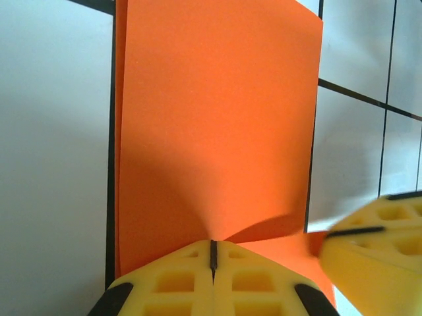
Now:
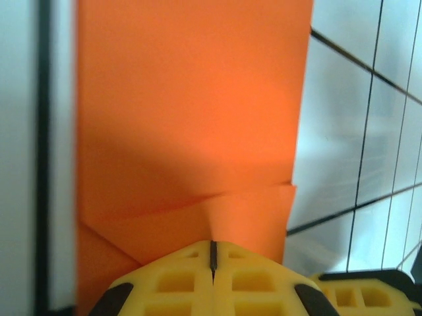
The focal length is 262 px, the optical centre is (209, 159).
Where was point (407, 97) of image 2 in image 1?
out of view
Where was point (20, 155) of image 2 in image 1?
[97, 228]
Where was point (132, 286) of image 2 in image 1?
on the gripper
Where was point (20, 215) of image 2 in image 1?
[96, 275]
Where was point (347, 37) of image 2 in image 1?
[360, 80]
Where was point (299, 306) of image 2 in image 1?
on the gripper
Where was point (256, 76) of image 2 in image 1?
[278, 132]
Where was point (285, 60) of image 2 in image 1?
[303, 113]
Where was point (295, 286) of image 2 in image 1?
on the gripper
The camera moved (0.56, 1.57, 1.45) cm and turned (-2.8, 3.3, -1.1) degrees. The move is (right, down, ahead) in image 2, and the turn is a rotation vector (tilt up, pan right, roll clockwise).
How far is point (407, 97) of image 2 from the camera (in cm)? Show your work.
Match in image 1: out of view, so can't triangulate
Depth ≈ 25.3 cm
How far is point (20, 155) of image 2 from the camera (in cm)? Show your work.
Match in image 1: (97, 228)
Lens distortion: small
Without the rotation = (97, 228) rotated by (2.8, -3.3, 1.1) degrees = (79, 214)
Shift in x = 79 − 20 = 59 px
Pixels from centre = 79 − 209 = -130 px
Depth = (focal length × move right − pixels from centre × move ahead) ÷ shift = (262 × 0.56 − (-130) × 1.45) ÷ 59 = (146.72 − (-188.5)) ÷ 59 = 335.22 ÷ 59 = 5.7 cm
